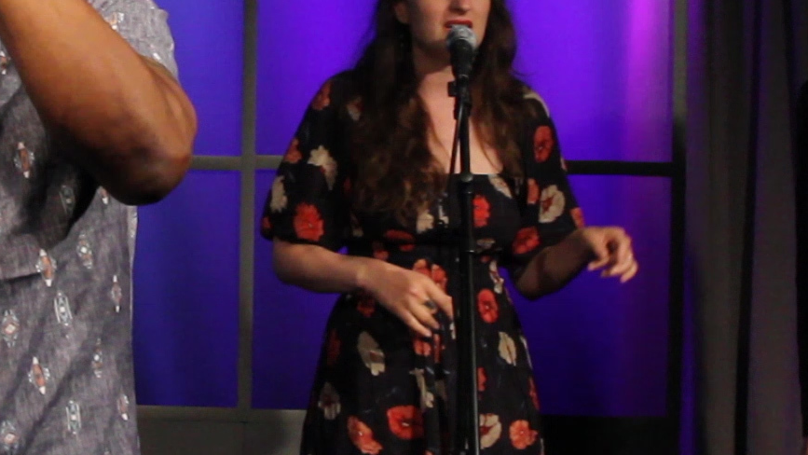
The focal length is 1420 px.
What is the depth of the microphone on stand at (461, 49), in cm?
290.2
